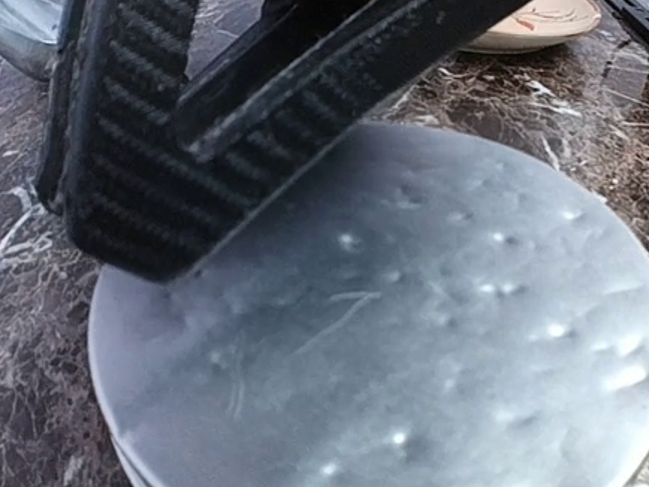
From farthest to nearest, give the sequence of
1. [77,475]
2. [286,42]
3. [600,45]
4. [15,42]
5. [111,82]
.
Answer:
[600,45] > [15,42] > [77,475] > [286,42] > [111,82]

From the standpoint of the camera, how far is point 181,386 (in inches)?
2.17

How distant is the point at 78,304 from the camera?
0.507ft

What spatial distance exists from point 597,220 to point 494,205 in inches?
0.69

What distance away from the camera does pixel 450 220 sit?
7.6 cm

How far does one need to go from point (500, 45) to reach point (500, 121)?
0.079m

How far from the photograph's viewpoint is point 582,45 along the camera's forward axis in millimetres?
322

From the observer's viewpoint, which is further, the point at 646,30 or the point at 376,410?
the point at 646,30

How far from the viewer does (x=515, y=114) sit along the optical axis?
0.238m

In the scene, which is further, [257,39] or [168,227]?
[257,39]

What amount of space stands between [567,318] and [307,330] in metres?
0.033

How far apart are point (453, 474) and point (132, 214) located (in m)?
0.042

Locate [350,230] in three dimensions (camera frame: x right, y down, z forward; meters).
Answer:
(0.004, -0.002, 0.075)

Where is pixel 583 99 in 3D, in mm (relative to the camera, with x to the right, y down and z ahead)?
(145, -80, 254)

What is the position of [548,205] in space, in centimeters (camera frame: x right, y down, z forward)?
(3.6, -0.6, 7.8)

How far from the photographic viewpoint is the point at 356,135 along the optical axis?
94 millimetres

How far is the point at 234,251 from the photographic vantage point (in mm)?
72

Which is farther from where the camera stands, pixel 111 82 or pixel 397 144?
pixel 397 144

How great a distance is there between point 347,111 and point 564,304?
0.124 feet

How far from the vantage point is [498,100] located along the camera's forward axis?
0.250 m

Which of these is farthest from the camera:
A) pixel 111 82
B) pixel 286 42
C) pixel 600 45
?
pixel 600 45

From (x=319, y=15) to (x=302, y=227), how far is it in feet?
0.136

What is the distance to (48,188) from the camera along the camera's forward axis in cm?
7.2
